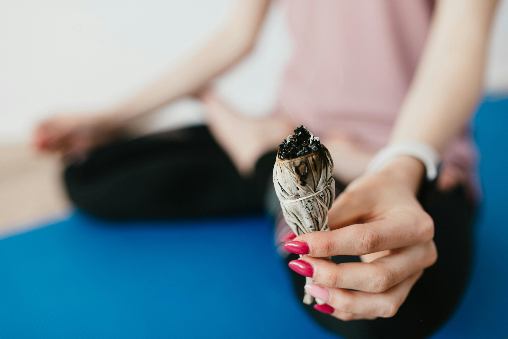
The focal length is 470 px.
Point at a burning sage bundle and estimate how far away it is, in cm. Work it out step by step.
Pixel: (304, 185)
Edges: (300, 127), (311, 302)
Size in pixels = sqrt((311 - 300)**2 + (302 - 127)**2) = 175 px
Actual size ~ 10.2 cm
Distance from the camera = focal length * actual size / size in pixels = 470 * 10.2 / 175 = 27.4 cm
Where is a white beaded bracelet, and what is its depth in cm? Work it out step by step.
Pixel: (407, 150)
Edges: (374, 156), (439, 156)
Size in pixels = 439 - 374 = 65 px
Actual size ~ 5.4 cm
Distance from the camera = focal length * actual size / size in pixels = 470 * 5.4 / 65 = 39.0 cm
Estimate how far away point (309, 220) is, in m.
0.292
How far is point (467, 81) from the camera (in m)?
0.446
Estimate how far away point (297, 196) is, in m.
0.277
